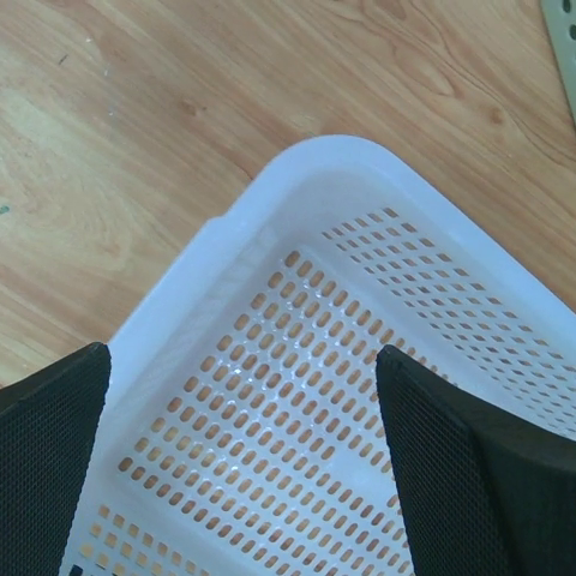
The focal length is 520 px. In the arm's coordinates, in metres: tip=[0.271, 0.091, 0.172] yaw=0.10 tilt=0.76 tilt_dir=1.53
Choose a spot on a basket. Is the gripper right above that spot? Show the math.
Basket: at (342, 267)
Going straight down, the gripper lands at: (217, 287)
Offset right in the image ≈ 0.073 m
Offset up in the image ≈ 0.012 m
Image right, in the arm's axes = (cos(yaw), sin(yaw)) = (cos(0.10), sin(0.10)) = (0.995, 0.100)
Image up, in the arm's axes = (-sin(yaw), cos(yaw)) = (-0.100, 0.995)
Move = offset right × image right + offset up × image up = 0.073 × (0.995, 0.100) + 0.012 × (-0.100, 0.995) = (0.071, 0.019) m
New position = tip + move = (0.271, 0.091) + (0.071, 0.019) = (0.342, 0.110) m
Length of the move = √(0.071² + 0.019²) = 0.073 m
Lined up (within 0.02 m)? 0.073 ≥ 0.02, so no
